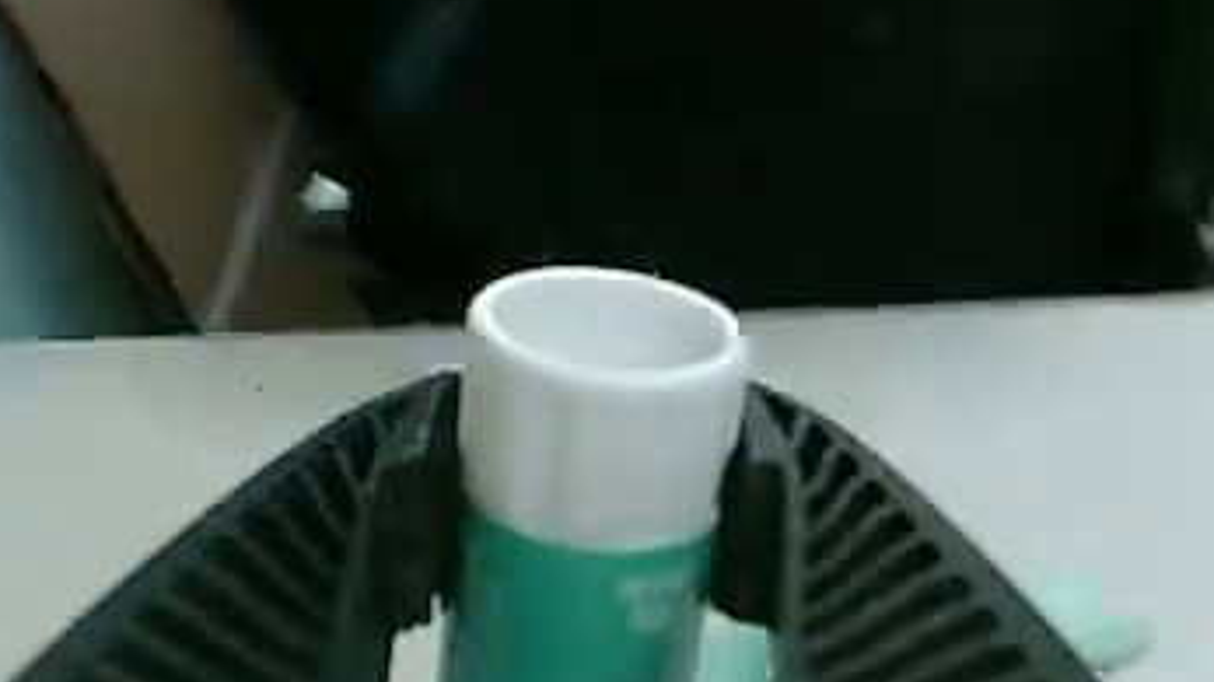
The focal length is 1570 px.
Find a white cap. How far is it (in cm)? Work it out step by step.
Position in the image: (603, 403)
Opposite edges: (462, 397), (741, 423)
Size in pixels = √((741 - 462)² + (423 - 397)²) = 280 px
Actual size ≈ 2.2 cm
Distance = focal length × actual size / size in pixels = 1570 × 2.2 / 280 = 12.3 cm
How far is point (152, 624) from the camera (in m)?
0.10
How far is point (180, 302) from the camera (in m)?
1.46
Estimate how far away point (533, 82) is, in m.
0.72
